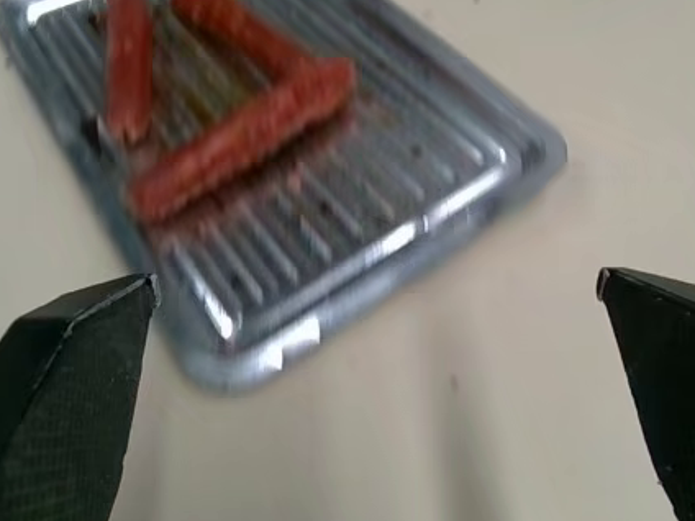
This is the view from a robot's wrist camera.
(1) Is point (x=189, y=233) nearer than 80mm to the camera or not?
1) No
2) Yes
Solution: 1
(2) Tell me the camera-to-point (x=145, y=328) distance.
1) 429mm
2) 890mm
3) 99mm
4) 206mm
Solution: 3
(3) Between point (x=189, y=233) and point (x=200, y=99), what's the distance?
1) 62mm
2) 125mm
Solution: 1
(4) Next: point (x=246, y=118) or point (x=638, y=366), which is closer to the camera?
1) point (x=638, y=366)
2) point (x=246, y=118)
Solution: 1
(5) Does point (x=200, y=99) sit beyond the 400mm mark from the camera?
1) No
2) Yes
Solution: 1
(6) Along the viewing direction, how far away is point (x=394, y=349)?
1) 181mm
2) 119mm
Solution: 1
